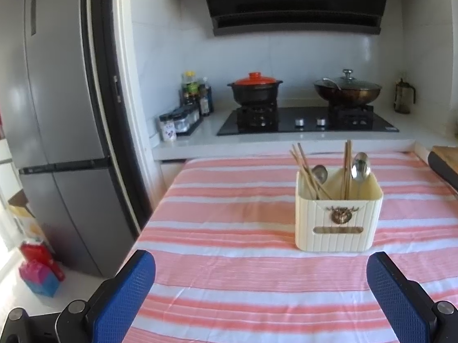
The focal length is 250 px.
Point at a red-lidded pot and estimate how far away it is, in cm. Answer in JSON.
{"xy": [258, 90], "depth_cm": 102.8}
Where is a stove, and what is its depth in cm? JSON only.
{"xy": [249, 119], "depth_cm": 107.9}
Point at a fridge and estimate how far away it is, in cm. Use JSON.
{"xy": [55, 104], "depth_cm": 77.8}
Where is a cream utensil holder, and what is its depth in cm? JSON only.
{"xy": [342, 224], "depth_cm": 43.8}
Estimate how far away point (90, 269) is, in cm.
125.1
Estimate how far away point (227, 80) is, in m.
1.326
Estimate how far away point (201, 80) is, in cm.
127.8
